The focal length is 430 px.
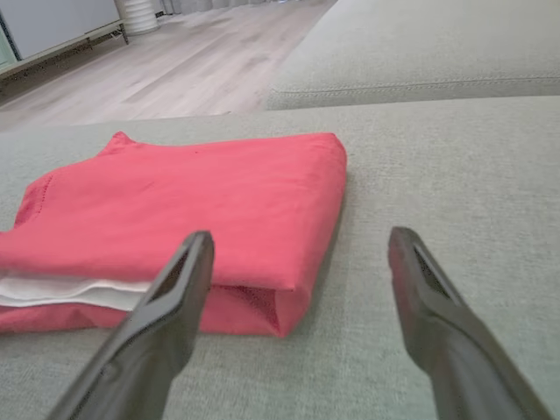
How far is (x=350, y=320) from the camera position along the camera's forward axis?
0.20 metres

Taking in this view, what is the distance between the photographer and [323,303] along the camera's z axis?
205mm

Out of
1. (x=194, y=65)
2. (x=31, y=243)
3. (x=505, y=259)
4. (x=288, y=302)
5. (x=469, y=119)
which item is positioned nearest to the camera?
(x=288, y=302)

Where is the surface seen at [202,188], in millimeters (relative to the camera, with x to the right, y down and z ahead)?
(-43, -12, 239)

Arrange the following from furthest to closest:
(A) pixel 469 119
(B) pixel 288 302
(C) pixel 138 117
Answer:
(C) pixel 138 117 > (A) pixel 469 119 > (B) pixel 288 302

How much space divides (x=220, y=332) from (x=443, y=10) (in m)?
0.75

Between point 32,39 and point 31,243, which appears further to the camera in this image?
point 32,39

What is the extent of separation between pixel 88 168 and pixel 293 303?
195mm

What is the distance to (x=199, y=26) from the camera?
318.9 centimetres

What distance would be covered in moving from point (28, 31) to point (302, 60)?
221.0 centimetres

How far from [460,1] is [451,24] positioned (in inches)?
6.94

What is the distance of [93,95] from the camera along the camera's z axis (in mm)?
2066

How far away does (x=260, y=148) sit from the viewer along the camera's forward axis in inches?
10.65

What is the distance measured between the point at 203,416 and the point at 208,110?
154.3cm

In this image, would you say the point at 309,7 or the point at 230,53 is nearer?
the point at 230,53

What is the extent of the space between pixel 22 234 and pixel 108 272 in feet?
0.27

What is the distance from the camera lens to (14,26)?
219.7cm

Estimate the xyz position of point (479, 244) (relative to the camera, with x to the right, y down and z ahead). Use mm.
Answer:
(103, 18, 218)

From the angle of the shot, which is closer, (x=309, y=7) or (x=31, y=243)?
(x=31, y=243)

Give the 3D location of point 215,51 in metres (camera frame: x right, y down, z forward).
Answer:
(-0.360, -0.887, 2.413)

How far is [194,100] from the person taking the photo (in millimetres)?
1748

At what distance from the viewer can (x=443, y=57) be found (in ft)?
1.90

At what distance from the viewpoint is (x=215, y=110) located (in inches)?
63.63
